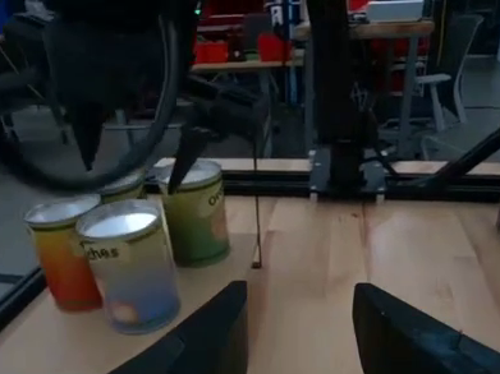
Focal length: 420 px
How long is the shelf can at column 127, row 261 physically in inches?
Roughly 4.7 inches.

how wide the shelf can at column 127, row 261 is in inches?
2.6 inches or so.

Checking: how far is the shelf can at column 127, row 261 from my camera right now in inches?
Its depth is about 13.6 inches.

